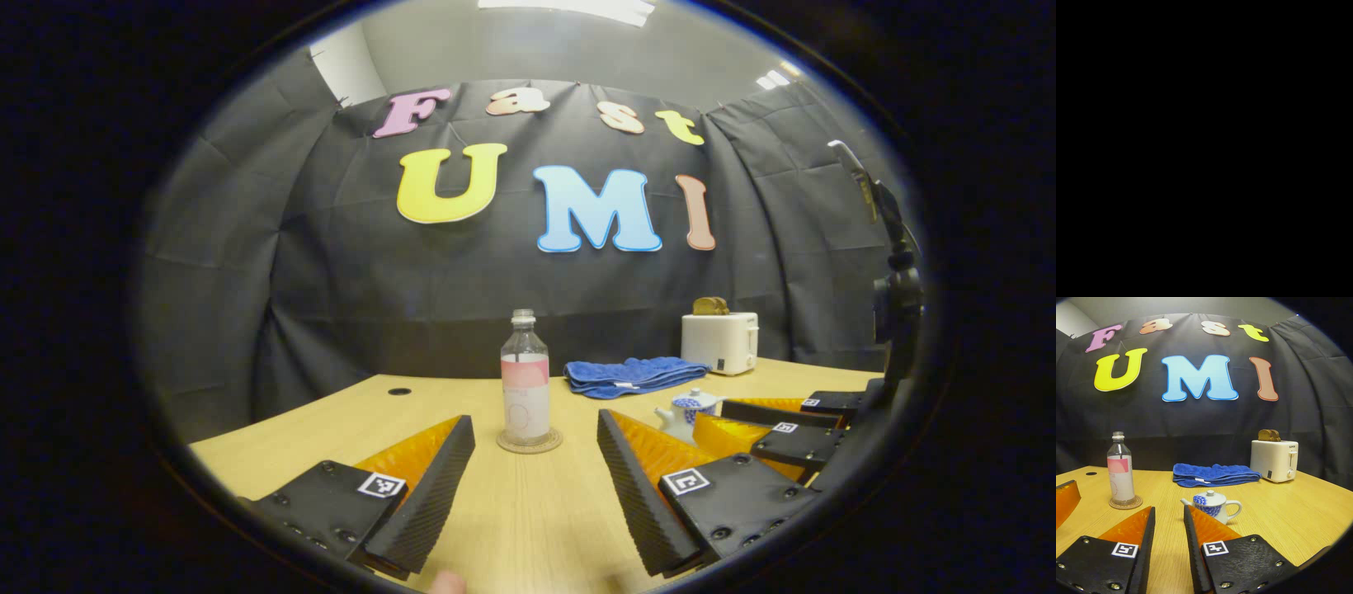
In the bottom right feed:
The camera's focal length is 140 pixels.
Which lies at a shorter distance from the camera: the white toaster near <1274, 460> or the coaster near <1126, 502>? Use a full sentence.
Between the white toaster near <1274, 460> and the coaster near <1126, 502>, the one closer to the camera is the coaster.
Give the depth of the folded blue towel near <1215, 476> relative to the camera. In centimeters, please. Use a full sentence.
From the viewpoint of this photo, the folded blue towel near <1215, 476> is 51 cm away.
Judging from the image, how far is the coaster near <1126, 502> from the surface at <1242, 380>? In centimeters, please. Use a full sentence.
Measured in 3D, the distance from the coaster near <1126, 502> to the surface at <1242, 380> is 79 cm.
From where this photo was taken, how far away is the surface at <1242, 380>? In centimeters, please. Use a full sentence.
The surface at <1242, 380> lies at roughly 67 cm from the camera.
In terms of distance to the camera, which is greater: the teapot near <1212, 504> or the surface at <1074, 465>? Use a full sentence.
Depth comparison of the teapot near <1212, 504> and the surface at <1074, 465>: the farther is the surface at <1074, 465>.
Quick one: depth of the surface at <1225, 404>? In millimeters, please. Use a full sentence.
The surface at <1225, 404> appears at a camera distance of 659 mm.
